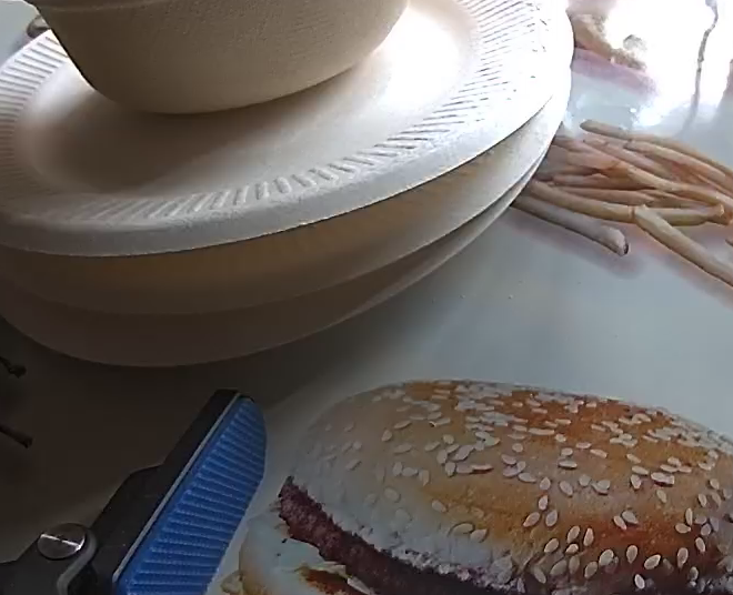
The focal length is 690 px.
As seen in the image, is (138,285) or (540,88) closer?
(138,285)

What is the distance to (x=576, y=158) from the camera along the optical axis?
162 mm

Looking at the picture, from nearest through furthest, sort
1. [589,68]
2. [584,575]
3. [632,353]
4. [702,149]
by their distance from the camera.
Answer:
[584,575] < [632,353] < [702,149] < [589,68]

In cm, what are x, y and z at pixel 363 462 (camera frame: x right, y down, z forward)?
(-0.1, 3.0, 12.2)

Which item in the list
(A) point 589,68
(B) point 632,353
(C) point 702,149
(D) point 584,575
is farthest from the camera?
(A) point 589,68

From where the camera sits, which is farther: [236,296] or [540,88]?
[540,88]

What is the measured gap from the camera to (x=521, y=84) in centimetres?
14.0

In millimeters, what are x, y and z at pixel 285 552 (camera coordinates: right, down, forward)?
(-15, 44, 113)

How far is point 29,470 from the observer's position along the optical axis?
13.2 centimetres

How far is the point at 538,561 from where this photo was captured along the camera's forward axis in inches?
4.11

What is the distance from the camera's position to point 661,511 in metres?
0.105

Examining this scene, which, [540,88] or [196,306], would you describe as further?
[540,88]

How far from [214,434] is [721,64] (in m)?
0.176

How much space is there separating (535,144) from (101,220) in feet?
0.285

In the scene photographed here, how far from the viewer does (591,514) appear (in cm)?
10.7

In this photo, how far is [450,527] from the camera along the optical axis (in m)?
0.111

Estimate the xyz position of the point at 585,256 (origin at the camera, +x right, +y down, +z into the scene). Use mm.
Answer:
(47, -8, 142)

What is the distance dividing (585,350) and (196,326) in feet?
0.243

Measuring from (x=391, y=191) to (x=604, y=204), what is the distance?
0.061 metres

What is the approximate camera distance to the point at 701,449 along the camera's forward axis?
4.33 inches

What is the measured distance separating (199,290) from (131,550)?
0.048m

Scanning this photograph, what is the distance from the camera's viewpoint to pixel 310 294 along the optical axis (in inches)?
4.84
